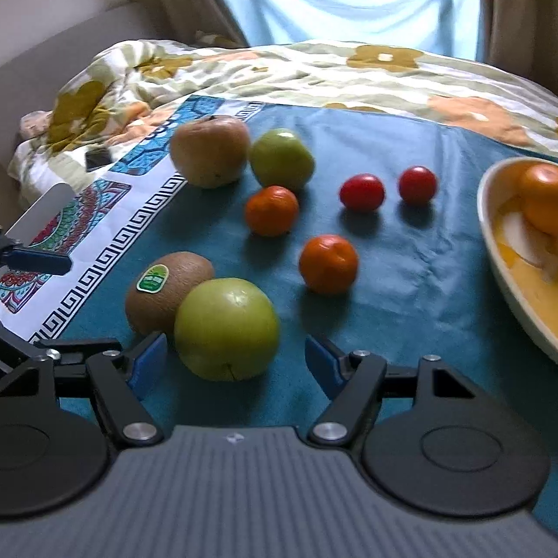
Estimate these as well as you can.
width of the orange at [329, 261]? Roughly 0.035 m
